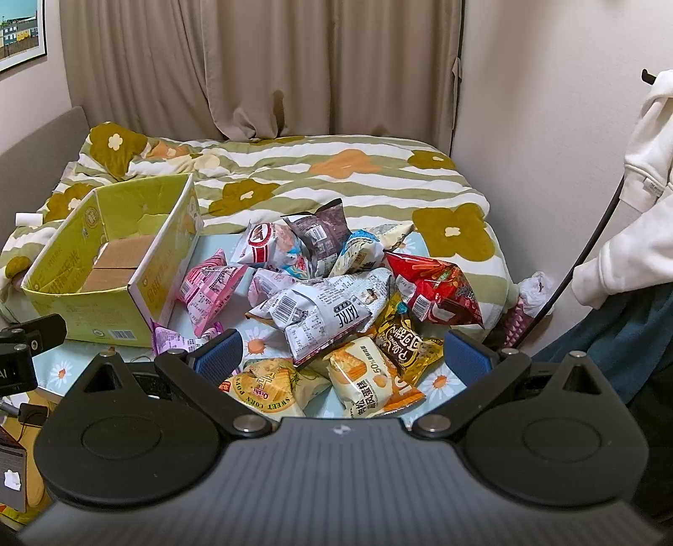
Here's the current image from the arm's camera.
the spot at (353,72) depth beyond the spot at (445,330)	98.7 cm
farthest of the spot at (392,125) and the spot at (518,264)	The spot at (392,125)
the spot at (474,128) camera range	125.2 cm
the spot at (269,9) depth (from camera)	105.0 cm
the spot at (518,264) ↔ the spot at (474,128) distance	66.6 cm
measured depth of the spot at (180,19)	101.5 cm
